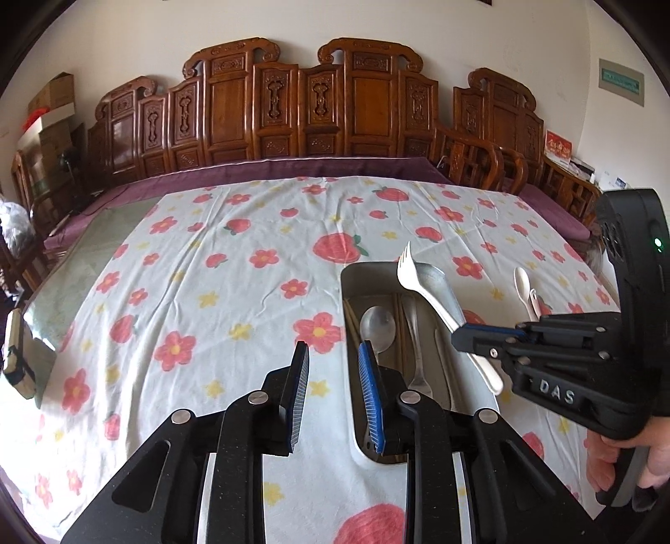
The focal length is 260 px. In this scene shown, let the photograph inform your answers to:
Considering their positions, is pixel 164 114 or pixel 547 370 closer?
pixel 547 370

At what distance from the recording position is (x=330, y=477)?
0.17 metres

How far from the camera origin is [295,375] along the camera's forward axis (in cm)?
9.6

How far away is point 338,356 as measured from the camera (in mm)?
261

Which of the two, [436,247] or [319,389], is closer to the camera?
[319,389]

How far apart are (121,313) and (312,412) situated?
0.31 m

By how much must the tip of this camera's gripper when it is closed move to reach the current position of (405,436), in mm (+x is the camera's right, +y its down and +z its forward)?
(22, 13, -62)

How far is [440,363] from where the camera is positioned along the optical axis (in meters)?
0.25

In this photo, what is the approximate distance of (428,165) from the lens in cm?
106.7

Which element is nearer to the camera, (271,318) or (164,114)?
(271,318)

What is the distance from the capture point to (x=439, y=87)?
0.98 metres

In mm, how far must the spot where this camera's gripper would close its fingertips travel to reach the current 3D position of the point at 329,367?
130

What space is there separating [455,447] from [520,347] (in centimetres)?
8.7

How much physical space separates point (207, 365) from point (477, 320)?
329 mm

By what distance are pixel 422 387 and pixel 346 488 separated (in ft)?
0.40

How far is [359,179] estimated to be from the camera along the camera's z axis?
0.61 meters

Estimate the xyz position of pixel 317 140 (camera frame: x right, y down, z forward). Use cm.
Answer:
(-8.4, -69.0, 109.7)

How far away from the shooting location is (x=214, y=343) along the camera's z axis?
26.4cm

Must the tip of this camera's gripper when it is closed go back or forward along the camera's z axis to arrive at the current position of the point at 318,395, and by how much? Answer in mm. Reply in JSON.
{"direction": "forward", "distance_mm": 98}

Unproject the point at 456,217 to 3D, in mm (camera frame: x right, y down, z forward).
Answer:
(258, -142, 492)

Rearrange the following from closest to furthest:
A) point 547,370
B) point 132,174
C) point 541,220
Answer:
point 547,370 < point 541,220 < point 132,174

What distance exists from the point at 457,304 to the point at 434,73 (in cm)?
137.1

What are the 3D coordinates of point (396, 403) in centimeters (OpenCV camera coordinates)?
(2.1, 4.1, 8.1)

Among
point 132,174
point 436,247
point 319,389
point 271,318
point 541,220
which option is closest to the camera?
point 319,389

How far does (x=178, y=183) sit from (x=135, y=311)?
35.33 inches

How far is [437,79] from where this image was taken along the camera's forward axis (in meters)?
0.95

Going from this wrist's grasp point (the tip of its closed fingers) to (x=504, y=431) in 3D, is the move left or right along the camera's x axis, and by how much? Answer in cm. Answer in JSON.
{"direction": "right", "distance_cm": 5.2}
